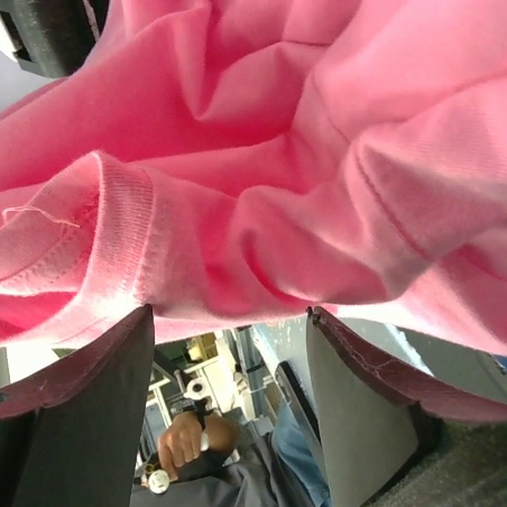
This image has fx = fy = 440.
the pink fabric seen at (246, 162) depth along approach from fingertips - 2 inches
